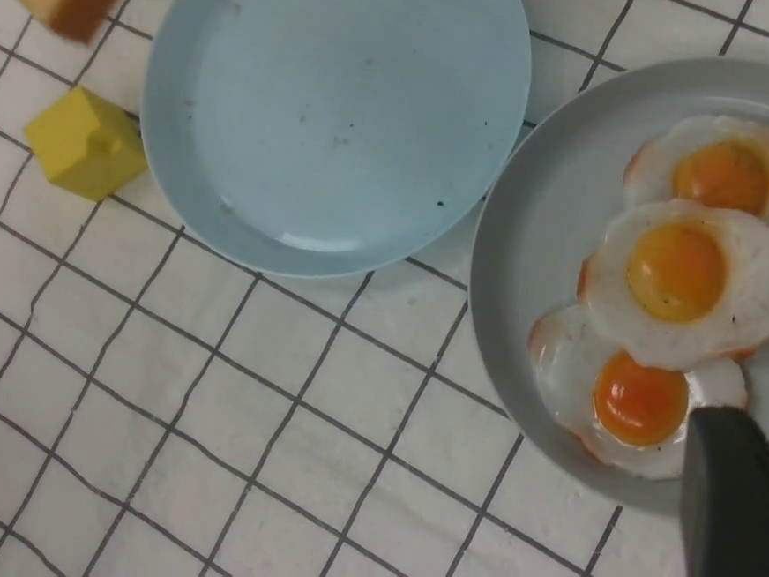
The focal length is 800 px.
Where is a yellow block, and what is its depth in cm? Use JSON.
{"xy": [82, 134], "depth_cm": 37.1}
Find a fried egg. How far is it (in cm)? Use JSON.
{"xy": [720, 163], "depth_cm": 32.8}
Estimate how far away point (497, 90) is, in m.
0.365
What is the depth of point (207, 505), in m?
0.357
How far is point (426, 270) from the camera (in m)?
0.358
